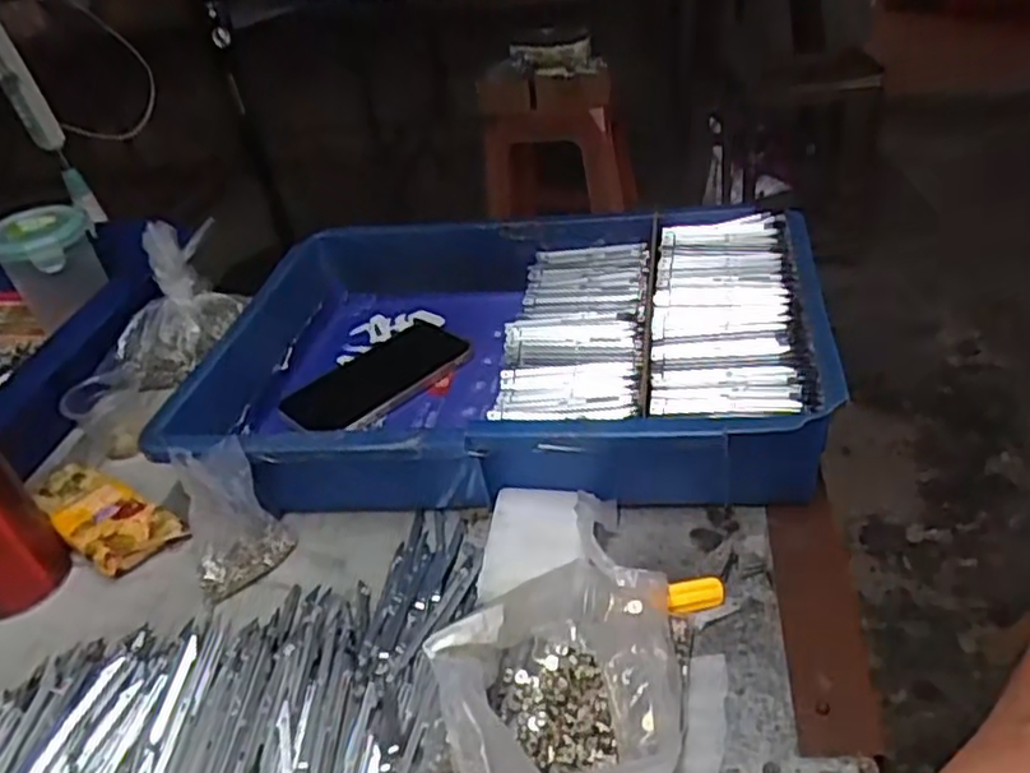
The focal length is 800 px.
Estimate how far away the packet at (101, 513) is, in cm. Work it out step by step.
Edges: (52, 471), (153, 555)
Actual size ≈ 8.9 cm
Apparent size = √((153 − 52)² + (555 − 471)²) = 131 px
Distance = focal length × actual size / apparent size = 800 × 8.9 / 131 = 54.4 cm
